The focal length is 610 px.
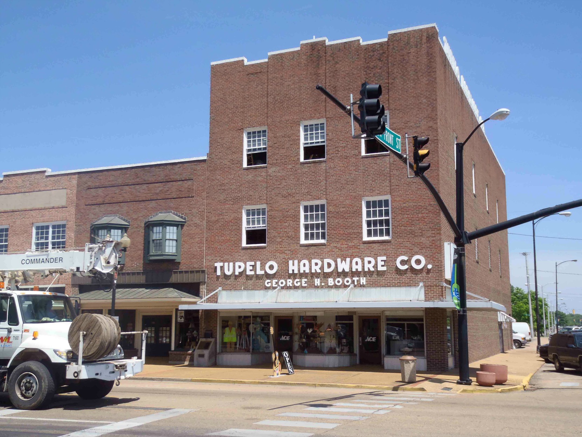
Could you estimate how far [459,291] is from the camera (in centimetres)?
1872

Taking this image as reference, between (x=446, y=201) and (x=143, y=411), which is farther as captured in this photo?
(x=446, y=201)

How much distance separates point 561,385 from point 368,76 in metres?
13.8

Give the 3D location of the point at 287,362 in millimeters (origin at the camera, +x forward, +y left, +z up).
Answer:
(21922, 120, -5194)

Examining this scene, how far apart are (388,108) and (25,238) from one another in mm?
18865

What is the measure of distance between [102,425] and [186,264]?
1625 cm

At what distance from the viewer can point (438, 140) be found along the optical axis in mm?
23953

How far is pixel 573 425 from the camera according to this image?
37.2 feet

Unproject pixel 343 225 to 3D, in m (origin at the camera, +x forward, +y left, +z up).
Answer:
(24.53, -2.11, -0.28)

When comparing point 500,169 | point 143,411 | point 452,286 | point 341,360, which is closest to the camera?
point 143,411

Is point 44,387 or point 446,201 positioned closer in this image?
point 44,387

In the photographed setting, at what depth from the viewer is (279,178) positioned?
84.8 ft

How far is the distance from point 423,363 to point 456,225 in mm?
6719

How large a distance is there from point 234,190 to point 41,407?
14933 millimetres

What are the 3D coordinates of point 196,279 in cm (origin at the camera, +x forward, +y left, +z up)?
(2645, 410, -266)

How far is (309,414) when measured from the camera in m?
12.6

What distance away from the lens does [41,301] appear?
46.0ft

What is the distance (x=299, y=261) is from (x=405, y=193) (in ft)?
16.8

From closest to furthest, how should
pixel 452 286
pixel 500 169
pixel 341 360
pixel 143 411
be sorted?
pixel 143 411, pixel 452 286, pixel 341 360, pixel 500 169

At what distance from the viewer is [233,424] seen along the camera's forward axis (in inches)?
435

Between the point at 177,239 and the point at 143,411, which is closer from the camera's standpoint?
the point at 143,411

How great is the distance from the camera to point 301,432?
10.2 m

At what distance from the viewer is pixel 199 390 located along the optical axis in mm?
17609
